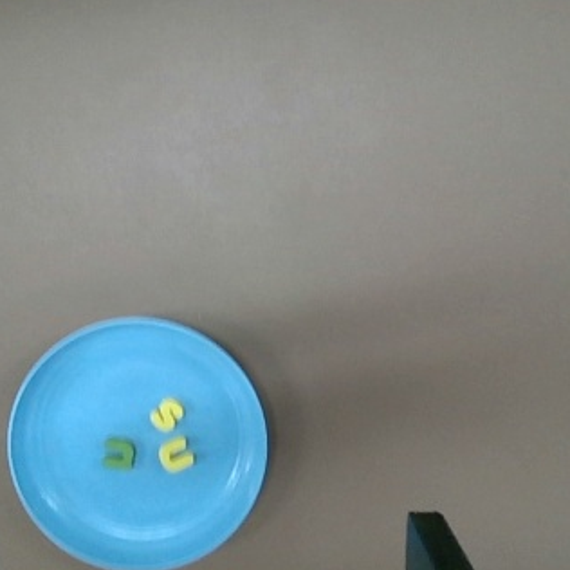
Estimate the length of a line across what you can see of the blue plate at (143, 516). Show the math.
Actual size ~ 19.7 cm
Edges: (9, 445), (266, 445)
Size in the image = 266 - 9 = 257 px
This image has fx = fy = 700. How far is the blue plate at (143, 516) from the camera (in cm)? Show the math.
Distance = focal length * actual size / size in the image = 700 * 19.7 / 257 = 53.7 cm
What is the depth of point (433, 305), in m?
0.55
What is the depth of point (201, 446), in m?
0.55
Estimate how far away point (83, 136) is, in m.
0.54
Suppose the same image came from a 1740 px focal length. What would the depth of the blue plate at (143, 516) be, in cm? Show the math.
Distance = focal length * actual size / size in the image = 1740 * 19.7 / 257 = 133.4 cm
